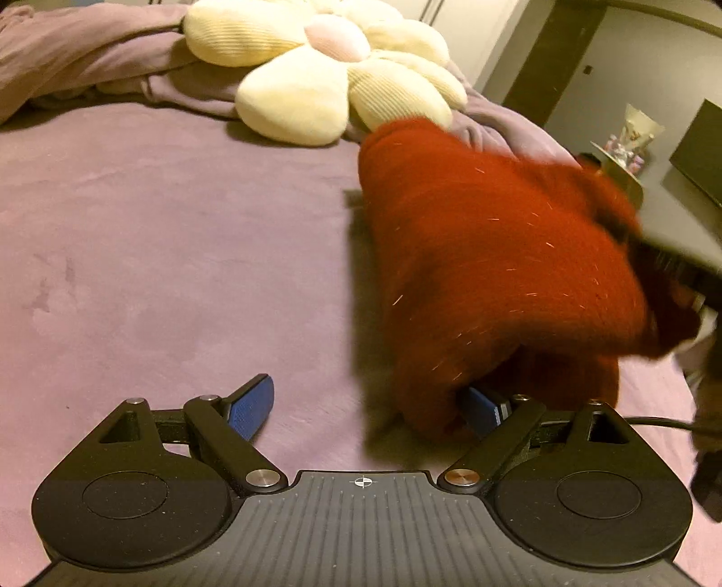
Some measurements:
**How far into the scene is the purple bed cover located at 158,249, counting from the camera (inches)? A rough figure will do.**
9

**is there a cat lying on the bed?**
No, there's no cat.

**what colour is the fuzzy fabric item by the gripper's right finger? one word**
Red

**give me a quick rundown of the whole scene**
A two-fingered gripper is over a bed with a mauve sheet, and a fuzzy reddish fabric item is bunched up by its right finger. A cream flower-shaped cushion sits further back against a rumpled mauve cover. In the background there's a grey wall, a dark screen-like panel and what looks like a small bouquet.

